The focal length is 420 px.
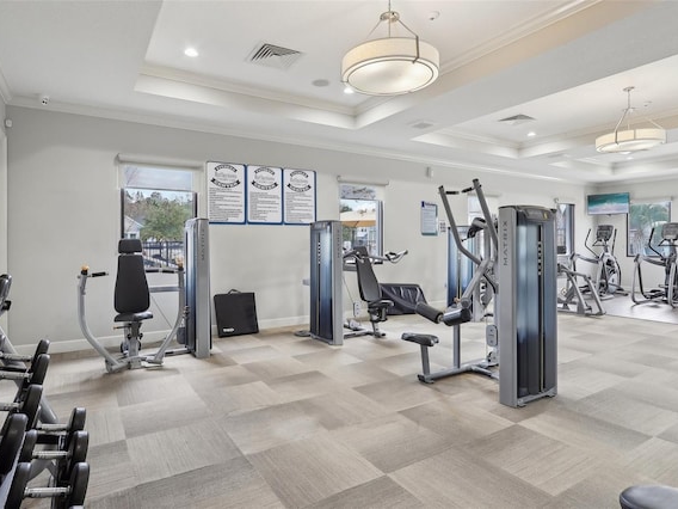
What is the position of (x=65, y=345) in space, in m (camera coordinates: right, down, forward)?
(-3.18, 1.06, 4.80)

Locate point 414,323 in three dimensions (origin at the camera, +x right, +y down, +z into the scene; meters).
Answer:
(1.19, 1.08, 6.64)

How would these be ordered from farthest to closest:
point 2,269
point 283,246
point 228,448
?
point 283,246, point 2,269, point 228,448

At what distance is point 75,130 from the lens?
4.86m

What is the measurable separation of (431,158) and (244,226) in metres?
3.88

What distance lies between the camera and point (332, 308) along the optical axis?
5246 millimetres

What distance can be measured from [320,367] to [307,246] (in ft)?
8.61

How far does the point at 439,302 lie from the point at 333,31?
5643 mm

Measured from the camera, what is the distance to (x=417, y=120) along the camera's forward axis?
5552mm

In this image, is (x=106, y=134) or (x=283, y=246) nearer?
(x=106, y=134)

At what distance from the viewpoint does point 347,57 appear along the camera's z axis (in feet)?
10.6

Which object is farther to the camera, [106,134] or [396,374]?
[106,134]

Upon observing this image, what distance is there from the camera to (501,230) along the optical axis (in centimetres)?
332

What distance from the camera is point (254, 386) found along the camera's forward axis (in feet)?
12.2

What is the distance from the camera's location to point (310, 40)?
390 cm

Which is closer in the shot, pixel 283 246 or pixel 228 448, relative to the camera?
pixel 228 448

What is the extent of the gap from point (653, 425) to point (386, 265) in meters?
4.78

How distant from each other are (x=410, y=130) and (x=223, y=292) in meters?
3.50

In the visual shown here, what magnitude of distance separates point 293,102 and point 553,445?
15.1ft

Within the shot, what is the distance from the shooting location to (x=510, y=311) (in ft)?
10.8

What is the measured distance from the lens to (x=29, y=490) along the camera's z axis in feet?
4.11

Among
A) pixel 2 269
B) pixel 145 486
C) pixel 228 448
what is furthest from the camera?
pixel 2 269

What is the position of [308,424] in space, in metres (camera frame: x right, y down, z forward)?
(-0.22, 1.19, 2.95)
